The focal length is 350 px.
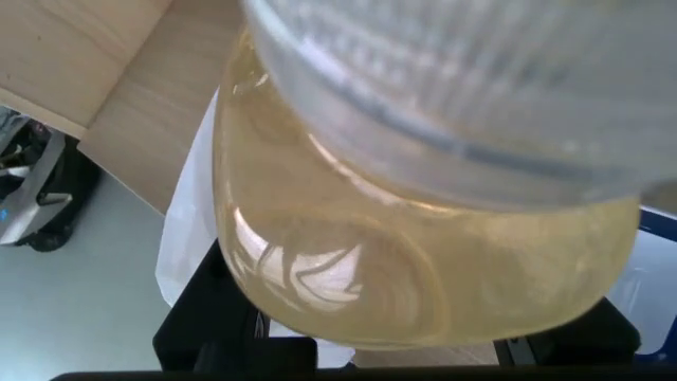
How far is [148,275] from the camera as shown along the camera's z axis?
1285mm

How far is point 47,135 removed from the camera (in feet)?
4.583

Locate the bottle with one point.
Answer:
(424, 212)

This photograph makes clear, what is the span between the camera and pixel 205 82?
1.596ft

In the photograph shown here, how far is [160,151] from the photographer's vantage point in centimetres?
46.7

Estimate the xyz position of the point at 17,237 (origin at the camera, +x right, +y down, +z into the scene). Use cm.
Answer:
(-129.8, 19.8, 137.8)

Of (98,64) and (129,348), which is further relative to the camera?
(129,348)

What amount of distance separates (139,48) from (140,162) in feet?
0.717

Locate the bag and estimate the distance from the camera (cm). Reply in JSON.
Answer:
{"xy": [190, 233], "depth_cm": 28.1}

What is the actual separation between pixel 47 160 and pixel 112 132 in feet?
3.828

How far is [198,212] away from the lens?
285mm

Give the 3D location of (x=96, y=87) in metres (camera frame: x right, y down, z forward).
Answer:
(-0.379, -0.159, 0.535)

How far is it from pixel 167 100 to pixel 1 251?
1795mm

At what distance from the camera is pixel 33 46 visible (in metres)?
0.458

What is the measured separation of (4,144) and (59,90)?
138.3cm

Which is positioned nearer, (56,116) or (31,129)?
(56,116)

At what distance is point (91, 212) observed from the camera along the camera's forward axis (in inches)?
59.51

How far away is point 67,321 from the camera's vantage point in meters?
1.344

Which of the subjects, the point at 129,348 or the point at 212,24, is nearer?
the point at 212,24
